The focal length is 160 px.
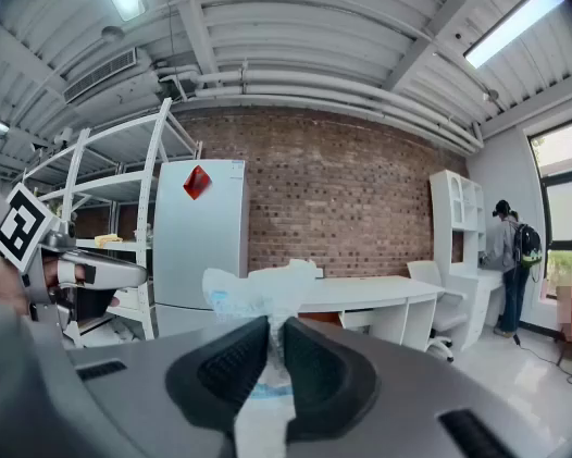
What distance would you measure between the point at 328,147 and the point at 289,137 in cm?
41.5

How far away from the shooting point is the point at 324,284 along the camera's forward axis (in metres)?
1.293

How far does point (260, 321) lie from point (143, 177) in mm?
1118

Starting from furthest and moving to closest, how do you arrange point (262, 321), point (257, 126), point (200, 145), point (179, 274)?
point (257, 126), point (200, 145), point (179, 274), point (262, 321)

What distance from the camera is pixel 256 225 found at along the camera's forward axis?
1474 millimetres

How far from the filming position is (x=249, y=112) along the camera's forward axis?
61.57 inches

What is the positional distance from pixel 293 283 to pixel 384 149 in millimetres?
2170

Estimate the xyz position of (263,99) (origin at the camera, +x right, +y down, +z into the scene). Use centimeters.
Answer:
(-22.7, -139.1, 151.1)

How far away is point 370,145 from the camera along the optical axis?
1662mm

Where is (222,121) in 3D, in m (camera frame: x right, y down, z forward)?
(-0.669, -1.162, 1.529)

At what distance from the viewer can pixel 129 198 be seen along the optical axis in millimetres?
1124

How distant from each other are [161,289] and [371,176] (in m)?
2.046

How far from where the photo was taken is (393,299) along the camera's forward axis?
3.096ft

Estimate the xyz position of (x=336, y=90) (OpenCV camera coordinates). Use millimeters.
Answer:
(523, -1412, 1381)

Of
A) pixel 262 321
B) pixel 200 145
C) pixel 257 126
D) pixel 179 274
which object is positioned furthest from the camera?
pixel 257 126

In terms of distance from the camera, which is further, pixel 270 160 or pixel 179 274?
pixel 270 160

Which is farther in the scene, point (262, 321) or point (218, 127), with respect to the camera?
point (218, 127)

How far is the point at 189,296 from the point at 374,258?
163.7cm

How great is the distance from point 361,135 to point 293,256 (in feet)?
5.081

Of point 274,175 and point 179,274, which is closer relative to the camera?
point 179,274

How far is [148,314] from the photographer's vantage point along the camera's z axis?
698 mm

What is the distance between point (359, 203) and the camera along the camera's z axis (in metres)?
1.586

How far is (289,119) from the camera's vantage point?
62.81 inches
